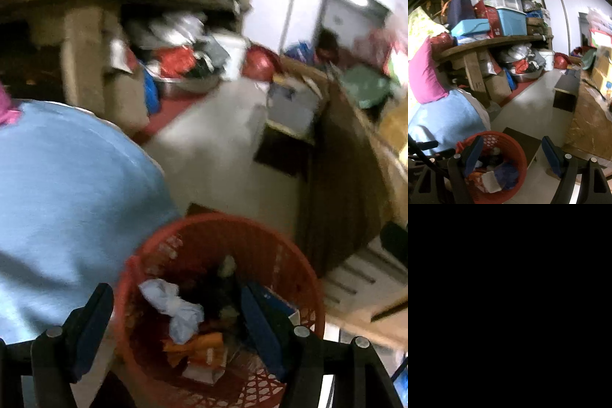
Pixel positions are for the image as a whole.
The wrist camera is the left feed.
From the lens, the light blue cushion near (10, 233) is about 6.0 in away.
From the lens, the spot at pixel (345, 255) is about 12.2 in away.
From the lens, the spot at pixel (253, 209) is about 30.2 in away.
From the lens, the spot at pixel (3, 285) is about 4.6 in away.
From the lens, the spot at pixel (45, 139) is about 9.2 in away.
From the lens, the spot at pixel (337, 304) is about 15.2 in away.
